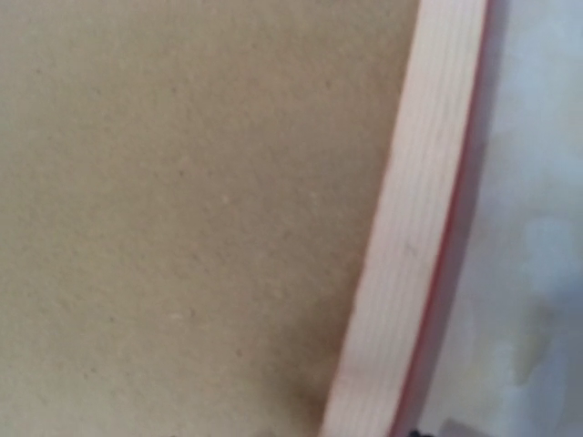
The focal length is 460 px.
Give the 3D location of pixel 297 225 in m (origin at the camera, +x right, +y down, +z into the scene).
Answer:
(0.003, 0.002, 0.133)

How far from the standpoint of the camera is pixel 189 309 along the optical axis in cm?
14.3

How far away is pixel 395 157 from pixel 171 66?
86 millimetres

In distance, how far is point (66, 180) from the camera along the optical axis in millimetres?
171

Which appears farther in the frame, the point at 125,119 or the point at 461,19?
the point at 125,119

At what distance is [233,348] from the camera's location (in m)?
0.136

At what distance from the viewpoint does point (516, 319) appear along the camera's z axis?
0.113 metres

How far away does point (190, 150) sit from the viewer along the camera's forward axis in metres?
0.149

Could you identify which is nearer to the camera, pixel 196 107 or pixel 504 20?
pixel 504 20

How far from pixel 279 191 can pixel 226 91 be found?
39mm

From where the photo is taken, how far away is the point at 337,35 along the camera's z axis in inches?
5.26

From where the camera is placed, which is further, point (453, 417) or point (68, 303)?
point (68, 303)

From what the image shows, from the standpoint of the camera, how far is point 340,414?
12.3 centimetres

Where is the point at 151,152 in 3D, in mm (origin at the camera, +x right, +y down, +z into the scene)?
(-47, -23, 156)

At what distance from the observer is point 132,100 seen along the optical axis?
0.162 metres

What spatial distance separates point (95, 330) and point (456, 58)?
0.149 metres

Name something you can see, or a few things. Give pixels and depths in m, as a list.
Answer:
- pale edge strip (410,228): 0.122 m
